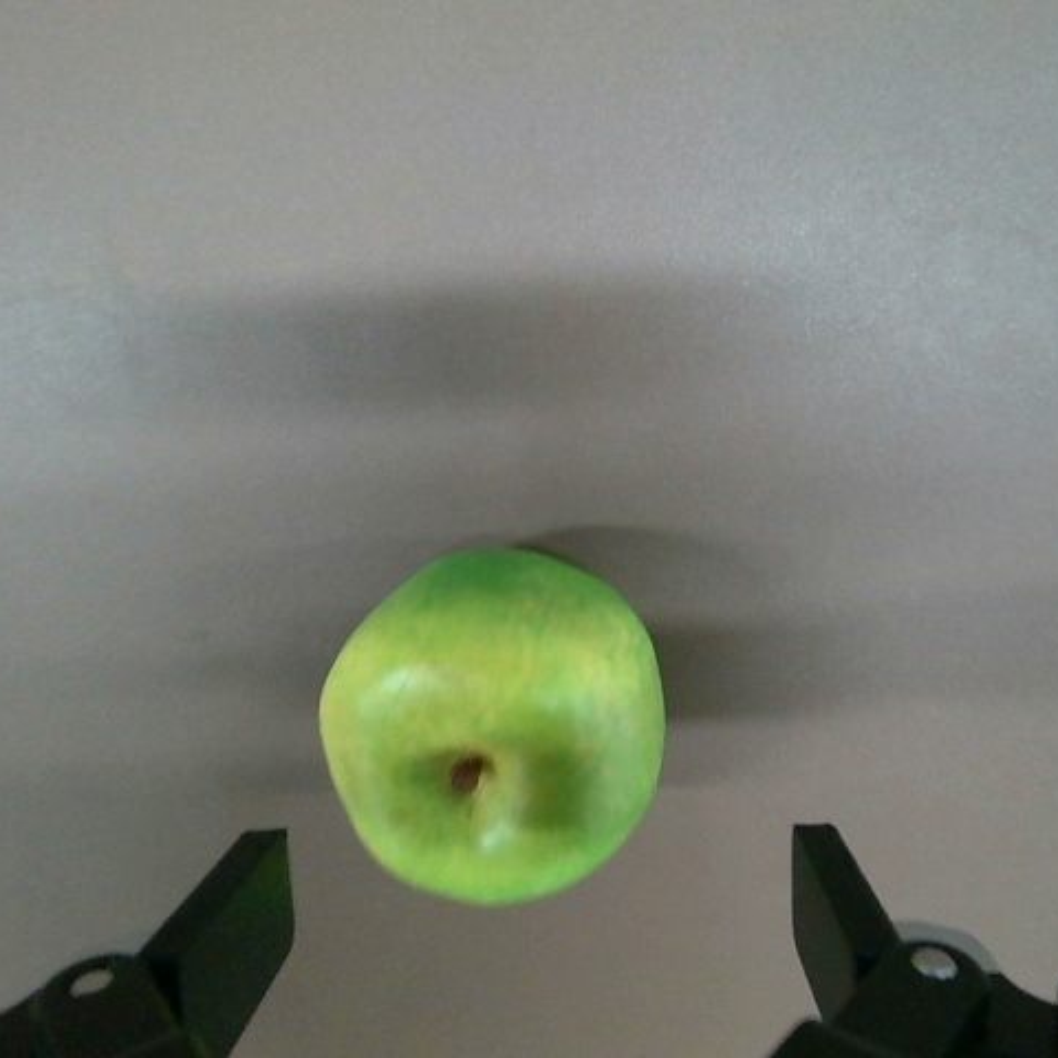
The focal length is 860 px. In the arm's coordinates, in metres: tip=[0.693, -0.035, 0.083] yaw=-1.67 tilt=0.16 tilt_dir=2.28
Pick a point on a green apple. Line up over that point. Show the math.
Green apple: pixel (492, 717)
Where the gripper would land: (556, 790)
Offset right in the image ~ -0.013 m
Offset up in the image ~ 0.017 m
Image right, in the arm's axes = (cos(yaw), sin(yaw)) = (cos(-1.67), sin(-1.67)) = (-0.099, -0.995)
Image up, in the arm's axes = (-sin(yaw), cos(yaw)) = (0.995, -0.099)
Move = offset right * image right + offset up * image up = -0.013 * (-0.099, -0.995) + 0.017 * (0.995, -0.099) = (0.018, 0.011) m
Goal = tip + move = (0.693, -0.035) + (0.018, 0.011) = (0.711, -0.024) m
Length of the move = sqrt(0.018**2 + 0.011**2) = 0.021 m
Lined up to begin with (within 0.02 m)? 0.021 >= 0.02, so no
